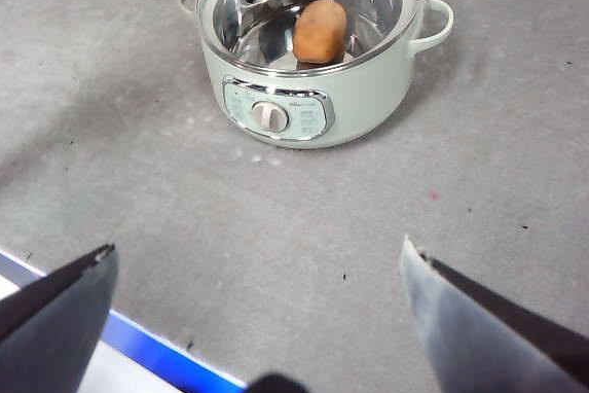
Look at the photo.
The knob is the goal: which vertical direction on screen gets the orange-brown potato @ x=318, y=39 there?
down
Toward the pot @ x=288, y=103 in the image: is the orange-brown potato moved up or down?
down
Looking across the image horizontally, which side of the gripper fingers is the orange-brown potato on?
right
quick one: gripper goes right, does it move away from the pot @ x=288, y=103?
no
